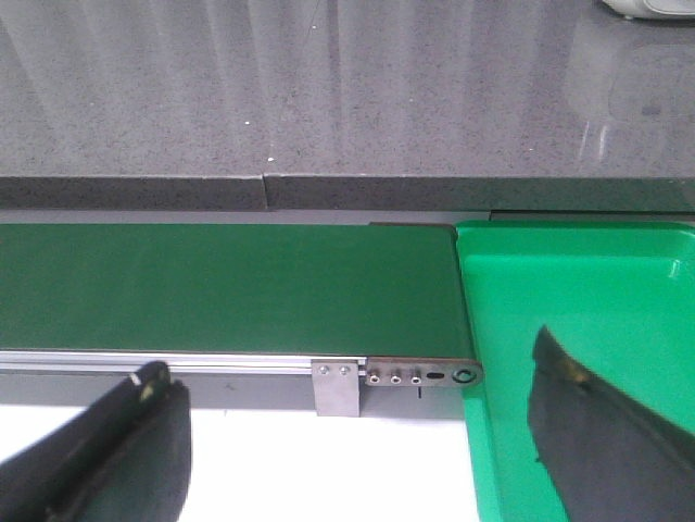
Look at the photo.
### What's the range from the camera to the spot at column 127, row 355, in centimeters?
38.4 cm

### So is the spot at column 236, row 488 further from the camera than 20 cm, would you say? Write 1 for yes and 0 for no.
1

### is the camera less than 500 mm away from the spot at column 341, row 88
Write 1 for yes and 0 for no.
0

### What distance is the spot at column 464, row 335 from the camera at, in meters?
0.389 m

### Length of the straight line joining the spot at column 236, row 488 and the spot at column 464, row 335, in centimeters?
19.5 cm

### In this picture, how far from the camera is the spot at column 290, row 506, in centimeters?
36.9 cm

